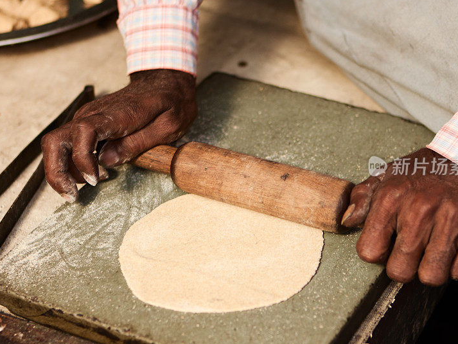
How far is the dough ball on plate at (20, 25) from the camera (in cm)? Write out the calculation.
Opposite edges: (14, 26), (28, 26)
Real span ≈ 6.5 cm
Span in pixels = 28 - 14 = 14 px
Focal length ≈ 560 px
Depth = focal length * real span / span in pixels = 560 * 6.5 / 14 = 260.0 cm
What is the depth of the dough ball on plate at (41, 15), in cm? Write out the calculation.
Opposite edges: (28, 21), (58, 13)
Real span ≈ 13.6 cm
Span in pixels = sqrt((58 - 28)^2 + (21 - 13)^2) = 31 px
Depth = focal length * real span / span in pixels = 560 * 13.6 / 31 = 245.7 cm
